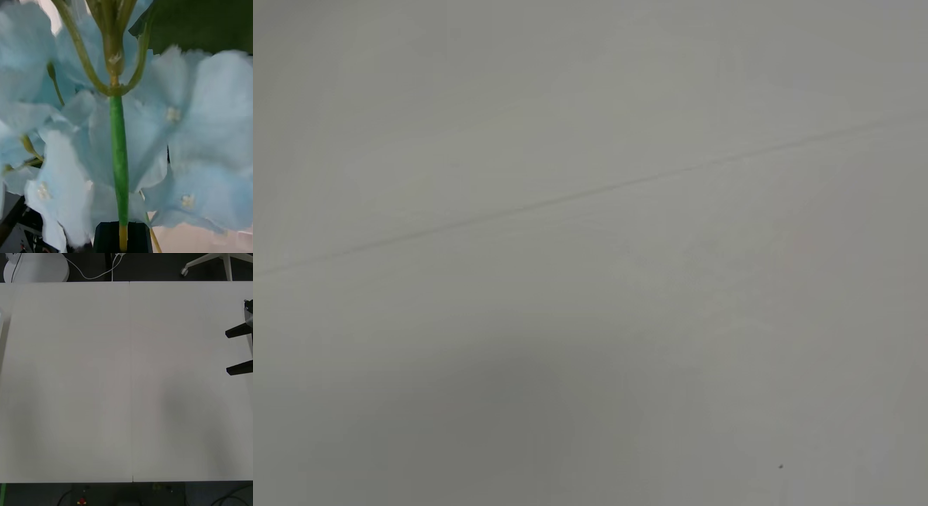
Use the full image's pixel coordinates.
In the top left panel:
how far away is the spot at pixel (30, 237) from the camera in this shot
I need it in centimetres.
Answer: Depth: 206.4 cm.
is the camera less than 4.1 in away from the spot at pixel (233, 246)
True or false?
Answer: false
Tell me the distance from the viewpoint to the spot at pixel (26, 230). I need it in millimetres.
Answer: 2067 mm from the camera.
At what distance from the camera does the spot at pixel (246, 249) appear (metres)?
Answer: I'd say 0.240 m.
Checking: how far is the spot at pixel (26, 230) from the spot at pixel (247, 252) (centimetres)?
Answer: Roughly 225.2 cm.
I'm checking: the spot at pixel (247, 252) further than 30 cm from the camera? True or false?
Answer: false
